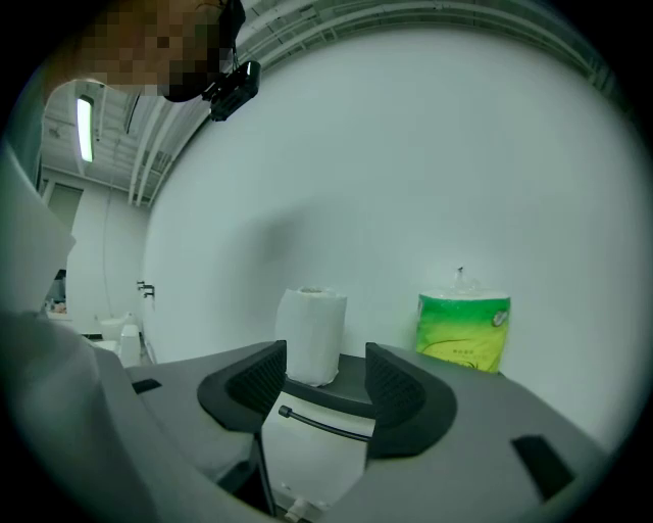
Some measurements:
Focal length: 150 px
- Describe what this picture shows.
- A fisheye view past a gripper's black jaws shows a white paper roll and a green and yellow plastic pack in front of a plain white wall.
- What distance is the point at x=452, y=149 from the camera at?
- 168 mm.
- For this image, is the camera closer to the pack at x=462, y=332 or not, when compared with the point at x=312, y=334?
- Yep.
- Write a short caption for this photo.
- Gripper facing items by a white wall
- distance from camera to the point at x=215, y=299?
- 372 mm.
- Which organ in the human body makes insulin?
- The pancreas
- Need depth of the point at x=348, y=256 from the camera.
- 229 mm.
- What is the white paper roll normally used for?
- Wiping and cleaning up spills
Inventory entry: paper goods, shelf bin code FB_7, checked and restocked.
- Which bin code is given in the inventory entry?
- The bin code is FB_7.
